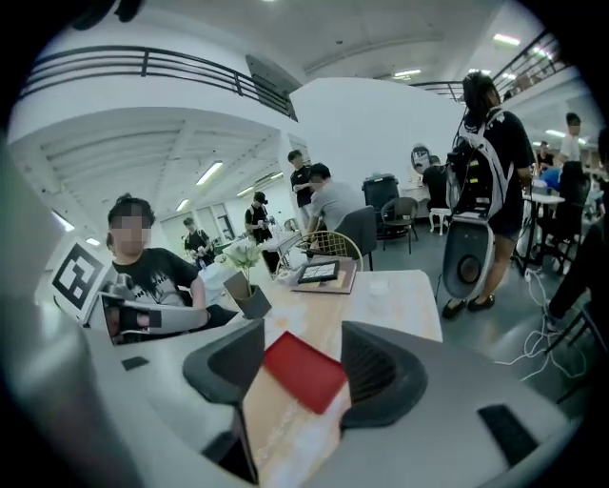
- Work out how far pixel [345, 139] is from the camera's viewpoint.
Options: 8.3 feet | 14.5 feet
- 8.3 feet
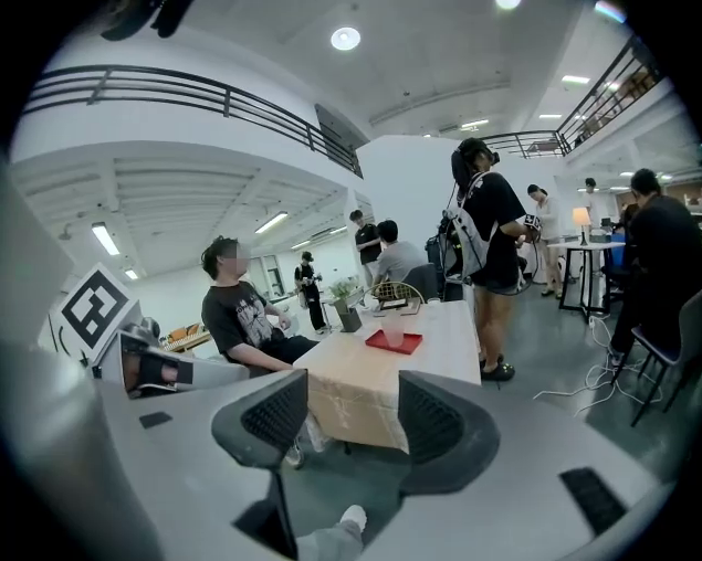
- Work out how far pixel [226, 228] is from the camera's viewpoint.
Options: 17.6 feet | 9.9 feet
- 9.9 feet
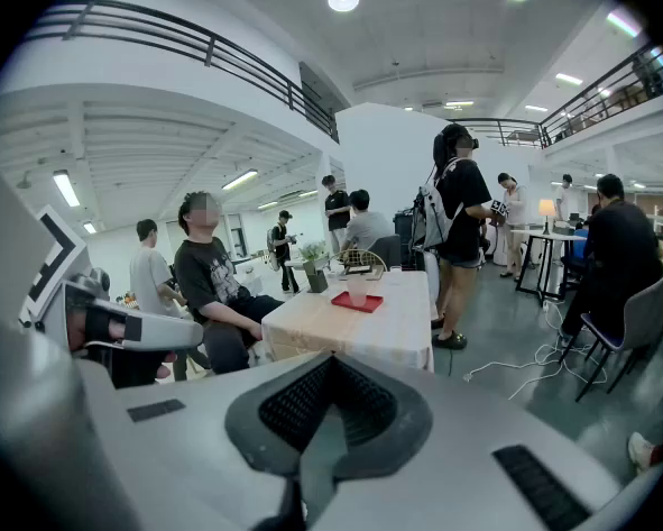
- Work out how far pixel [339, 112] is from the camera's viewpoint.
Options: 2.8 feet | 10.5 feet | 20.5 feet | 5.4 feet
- 10.5 feet
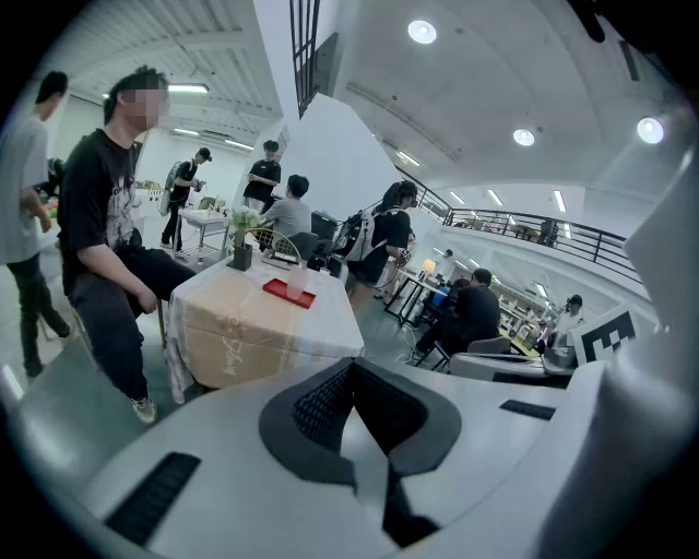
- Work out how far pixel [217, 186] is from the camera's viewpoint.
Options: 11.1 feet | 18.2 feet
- 11.1 feet
